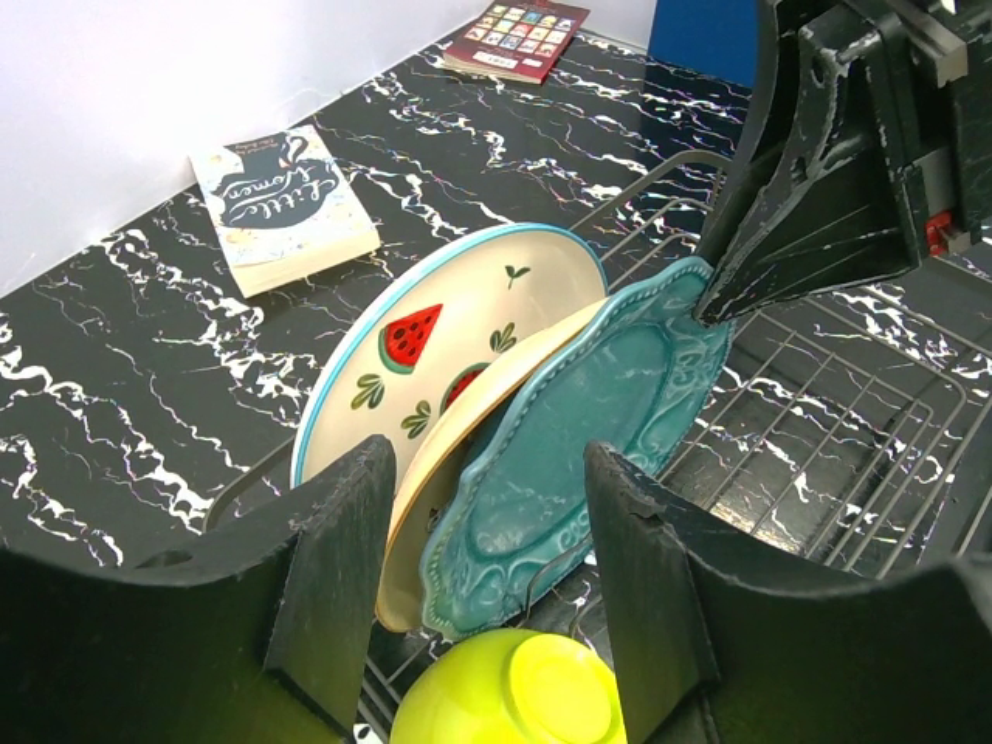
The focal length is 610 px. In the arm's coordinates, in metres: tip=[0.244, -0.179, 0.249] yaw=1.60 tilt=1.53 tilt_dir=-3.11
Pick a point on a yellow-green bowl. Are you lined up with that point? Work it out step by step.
Yellow-green bowl: pixel (507, 685)
Going straight down, the gripper lands at: (511, 628)
Offset right in the image ≈ -0.001 m
Offset up in the image ≈ -0.028 m
Image right, in the arm's axes = (cos(yaw), sin(yaw)) = (cos(1.60), sin(1.60)) = (-0.029, 1.000)
Image up, in the arm's axes = (-sin(yaw), cos(yaw)) = (-1.000, -0.029)
Move = offset right × image right + offset up × image up = -0.001 × (-0.029, 1.000) + (-0.028) × (-1.000, -0.029) = (0.028, 0.000) m
Goal = tip + move = (0.244, -0.179) + (0.028, 0.000) = (0.272, -0.179) m
Length of the move = √(0.028² + 0.000²) = 0.028 m
Lined up (within 0.02 m)? 0.028 ≥ 0.02, so no
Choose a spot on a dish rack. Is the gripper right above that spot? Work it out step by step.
Dish rack: pixel (831, 434)
Going straight down, the gripper lands at: (511, 628)
Offset right in the image ≈ 0.220 m
Offset up in the image ≈ 0.149 m
Image right, in the arm's axes = (cos(yaw), sin(yaw)) = (cos(1.60), sin(1.60)) = (-0.029, 1.000)
Image up, in the arm's axes = (-sin(yaw), cos(yaw)) = (-1.000, -0.029)
Move = offset right × image right + offset up × image up = 0.220 × (-0.029, 1.000) + 0.149 × (-1.000, -0.029) = (-0.155, 0.216) m
Goal = tip + move = (0.244, -0.179) + (-0.155, 0.216) = (0.089, 0.037) m
Length of the move = √((-0.155)² + 0.216²) = 0.266 m
Lined up (within 0.02 m)? 0.266 ≥ 0.02, so no
